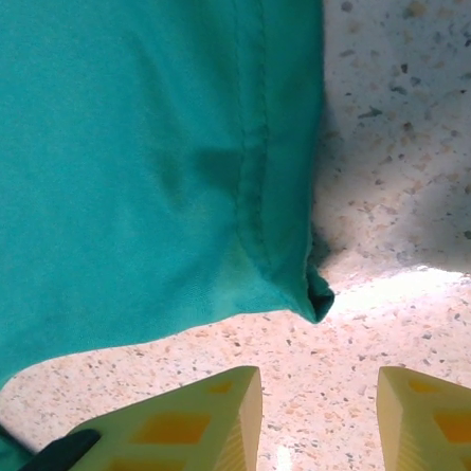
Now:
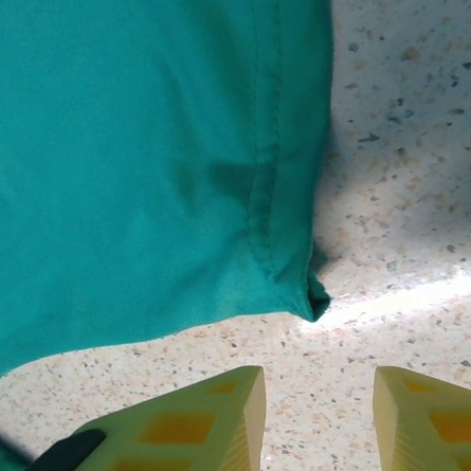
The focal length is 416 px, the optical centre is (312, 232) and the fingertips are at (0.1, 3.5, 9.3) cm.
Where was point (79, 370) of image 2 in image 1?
[85, 371]
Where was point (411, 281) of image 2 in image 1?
[424, 271]
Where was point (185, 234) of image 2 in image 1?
[173, 230]
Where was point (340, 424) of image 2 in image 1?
[354, 423]
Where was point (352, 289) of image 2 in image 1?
[360, 283]
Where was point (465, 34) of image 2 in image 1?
out of view
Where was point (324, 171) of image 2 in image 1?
[321, 154]
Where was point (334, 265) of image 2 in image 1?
[338, 257]
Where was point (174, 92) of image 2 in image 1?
[148, 73]
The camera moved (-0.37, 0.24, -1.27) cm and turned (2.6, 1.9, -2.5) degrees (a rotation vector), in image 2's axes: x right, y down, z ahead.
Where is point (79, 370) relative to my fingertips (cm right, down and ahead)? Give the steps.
In image 1: (85, 371)
Lens distortion: small
Without the rotation = (85, 371) rotated by (-2.6, -1.9, 2.5) degrees = (56, 384)
Shift in x = 56 - 79 = -23 px
Pixels from centre = 56 - 312 = -256 px
Depth = (focal length * move right - pixels from centre * move ahead) / shift = (416 * (-0.37) - (-256) * (-1.27)) / (-23) = (-153.92 - 325.12) / (-23) = -479.04 / (-23) = 20.8 cm
Right of the camera ~ -11.8 cm
Down from the camera ~ 7.0 cm
From the fingertips = (right, down, depth) - fingertips = (-11.8, 7.0, 20.8) - (0.1, 3.5, 9.3) = (-11.9, 3.5, 11.5) cm
Would the fingertips close on that exact spot? no
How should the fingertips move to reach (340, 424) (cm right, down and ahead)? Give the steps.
In image 1: (354, 423)
Lens distortion: small
Without the rotation = (354, 423) rotated by (-2.6, -1.9, 2.5) degrees = (332, 447)
Shift in y = 447 - 424 = 23 px
Pixels from centre = 447 - 232 = 215 px
Depth = (focal length * move down - pixels from centre * move ahead) / shift = (416 * 0.24 - 215 * (-1.27)) / 23 = (99.84 - (-273.05)) / 23 = 372.89 / 23 = 16.2 cm
Right of the camera = (x - centre x) * depth / focal length = (340 - 312) * 16.2 / 416 = 1.1 cm
Down from the camera = (y - centre y) * depth / focal length = (424 - 232) * 16.2 / 416 = 7.5 cm
From the fingertips = (right, down, depth) - fingertips = (1.1, 7.5, 16.2) - (0.1, 3.5, 9.3) = (1.0, 4.0, 6.9) cm
Would the fingertips close on that exact spot? no
